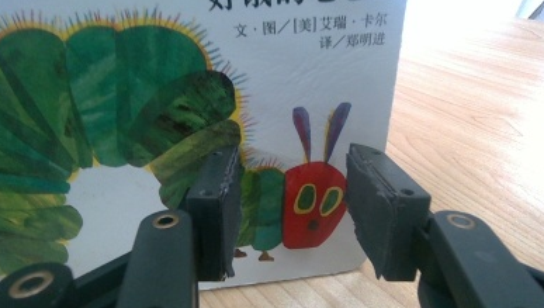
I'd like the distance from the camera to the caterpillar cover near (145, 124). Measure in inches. around 3.4 inches
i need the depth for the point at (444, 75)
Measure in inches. around 10.3 inches
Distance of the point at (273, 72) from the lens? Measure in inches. around 3.3 inches
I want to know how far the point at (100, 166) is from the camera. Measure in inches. around 3.5 inches
